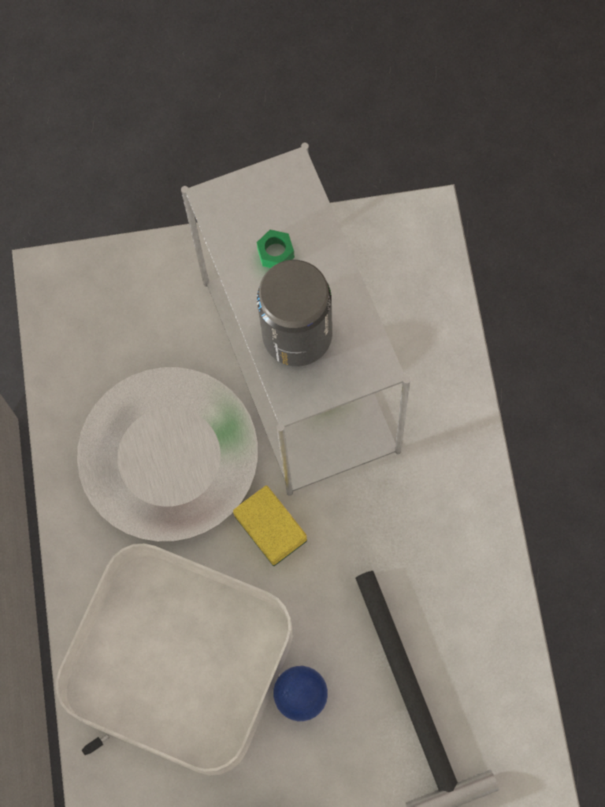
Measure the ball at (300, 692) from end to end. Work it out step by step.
Actual size ≈ 6.4 cm
Endpoints: (300, 666), (300, 720)
Size in pixels = 720 − 666 = 54 px
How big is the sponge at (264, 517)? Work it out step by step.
Actual size ≈ 8.8 cm
Endpoints: (249, 498), (291, 553)
Size in pixels = √((291 − 249)² + (553 − 498)²) = 69 px
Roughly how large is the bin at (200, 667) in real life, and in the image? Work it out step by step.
Actual size ≈ 24.9 cm
Endpoints: (82, 617), (269, 697)
Size in pixels = √((269 − 82)² + (697 − 617)²) = 203 px
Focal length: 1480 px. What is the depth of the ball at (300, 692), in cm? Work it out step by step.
Depth = focal length × actual size / size in pixels = 1480 × 6.4 / 54 = 175.4 cm
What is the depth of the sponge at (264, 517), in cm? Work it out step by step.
Depth = focal length × actual size / size in pixels = 1480 × 8.8 / 69 = 188.8 cm
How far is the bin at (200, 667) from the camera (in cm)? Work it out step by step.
Depth = focal length × actual size / size in pixels = 1480 × 24.9 / 203 = 181.5 cm
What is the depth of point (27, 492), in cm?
269.1
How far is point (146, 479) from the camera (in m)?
1.925
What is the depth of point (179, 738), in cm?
182.2
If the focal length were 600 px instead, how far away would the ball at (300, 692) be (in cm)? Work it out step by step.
Depth = focal length × actual size / size in pixels = 600 × 6.4 / 54 = 71.1 cm
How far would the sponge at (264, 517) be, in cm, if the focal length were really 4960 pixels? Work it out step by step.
Depth = focal length × actual size / size in pixels = 4960 × 8.8 / 69 = 632.6 cm
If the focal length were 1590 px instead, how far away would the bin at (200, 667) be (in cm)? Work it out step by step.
Depth = focal length × actual size / size in pixels = 1590 × 24.9 / 203 = 195.0 cm
